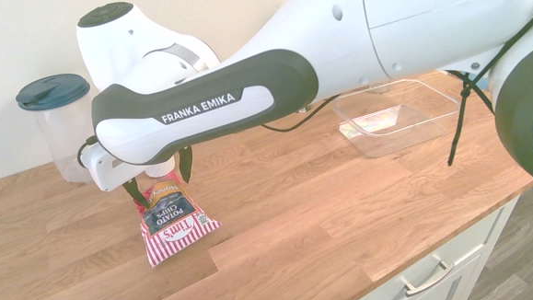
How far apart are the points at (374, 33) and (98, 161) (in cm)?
41.1
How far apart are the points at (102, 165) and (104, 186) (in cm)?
4.1
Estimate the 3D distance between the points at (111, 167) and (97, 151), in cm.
3.5
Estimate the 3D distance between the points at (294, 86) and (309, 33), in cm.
4.2
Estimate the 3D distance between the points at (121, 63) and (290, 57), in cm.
24.5
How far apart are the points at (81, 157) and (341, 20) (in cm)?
40.8
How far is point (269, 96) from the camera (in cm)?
30.3
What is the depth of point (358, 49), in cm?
28.3
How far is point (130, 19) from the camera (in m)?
0.421
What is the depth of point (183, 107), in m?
0.330
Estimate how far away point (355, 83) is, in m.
0.311
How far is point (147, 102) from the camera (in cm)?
34.5
